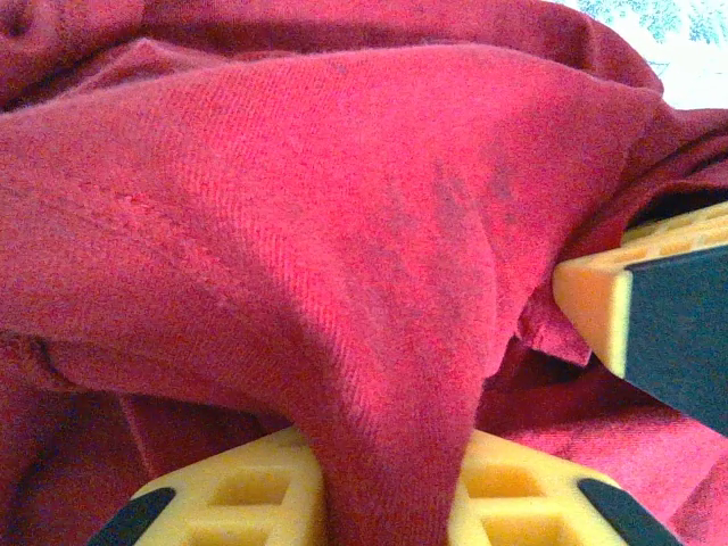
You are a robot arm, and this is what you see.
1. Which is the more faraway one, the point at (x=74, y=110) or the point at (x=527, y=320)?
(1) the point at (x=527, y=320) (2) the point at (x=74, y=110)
1
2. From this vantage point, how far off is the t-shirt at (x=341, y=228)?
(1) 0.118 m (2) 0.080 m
2
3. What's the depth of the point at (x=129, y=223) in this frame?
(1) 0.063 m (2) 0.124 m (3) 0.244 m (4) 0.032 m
1
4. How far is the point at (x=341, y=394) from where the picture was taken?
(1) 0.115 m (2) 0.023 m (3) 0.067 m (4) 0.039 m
3
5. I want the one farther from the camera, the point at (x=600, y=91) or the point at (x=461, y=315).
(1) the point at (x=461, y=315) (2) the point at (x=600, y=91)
2
